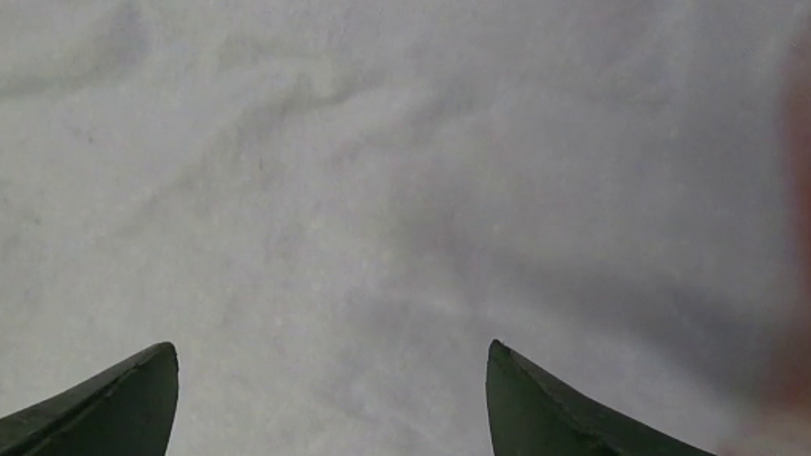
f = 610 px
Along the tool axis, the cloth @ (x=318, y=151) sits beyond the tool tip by 89 millimeters.
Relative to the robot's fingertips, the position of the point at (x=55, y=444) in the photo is lower.
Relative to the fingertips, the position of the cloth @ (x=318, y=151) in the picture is higher.
